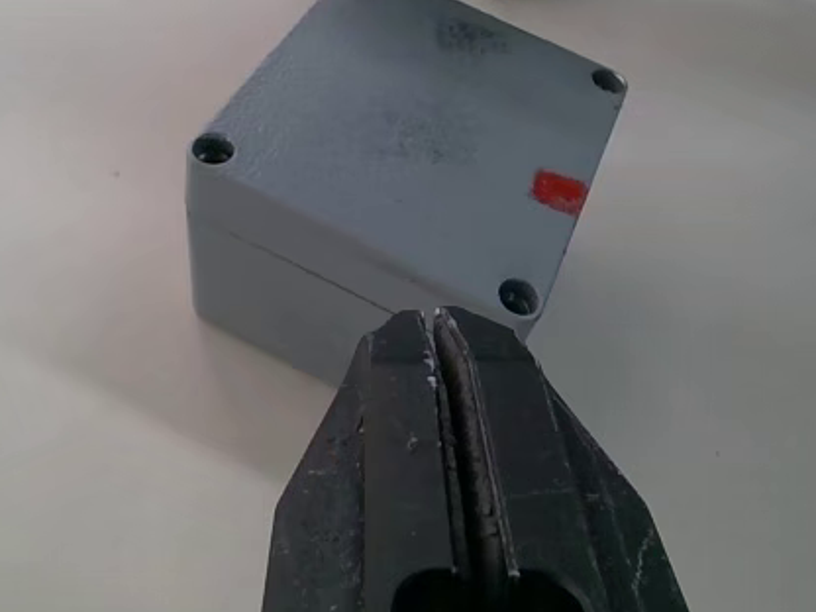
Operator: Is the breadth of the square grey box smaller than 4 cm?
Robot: no
